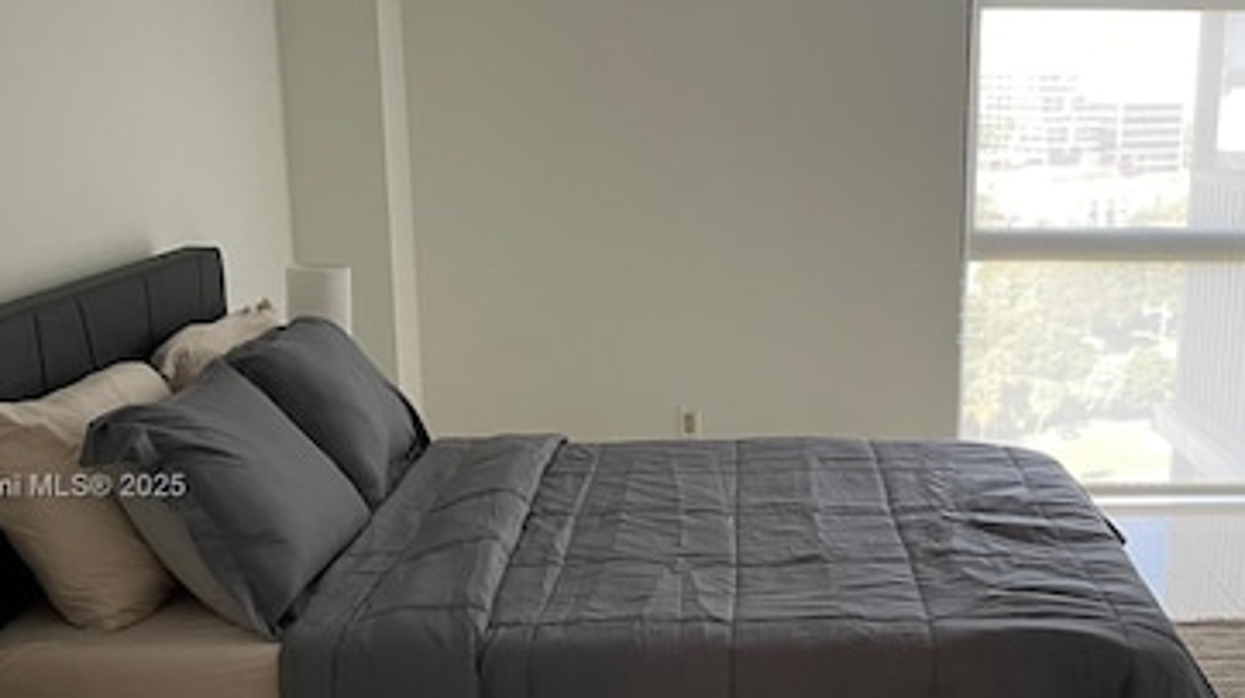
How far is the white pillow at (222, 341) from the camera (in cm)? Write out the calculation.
Edges: (158, 373), (269, 302)
Real size ≈ 28.4 cm
Size in pixels = √((269 − 158)² + (373 − 302)²) = 132 px
Focal length ≈ 1630 px
Distance from the camera = focal length × real size / size in pixels = 1630 × 28.4 / 132 = 350.7 cm
